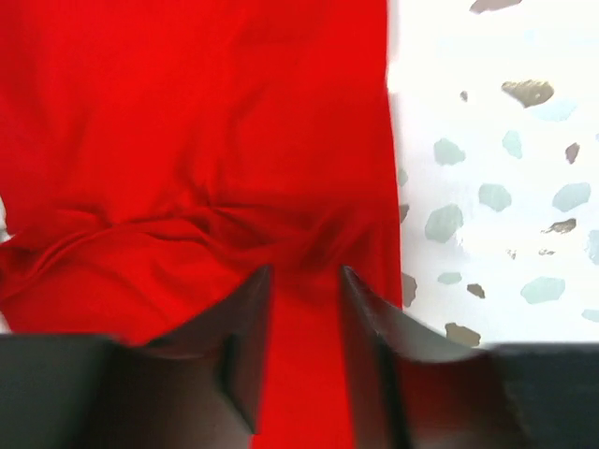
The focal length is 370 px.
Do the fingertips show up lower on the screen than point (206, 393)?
no

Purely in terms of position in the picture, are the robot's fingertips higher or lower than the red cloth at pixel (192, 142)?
lower

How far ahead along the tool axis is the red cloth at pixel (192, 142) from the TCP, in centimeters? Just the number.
7.6

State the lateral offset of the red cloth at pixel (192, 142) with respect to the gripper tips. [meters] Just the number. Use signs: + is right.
-0.059

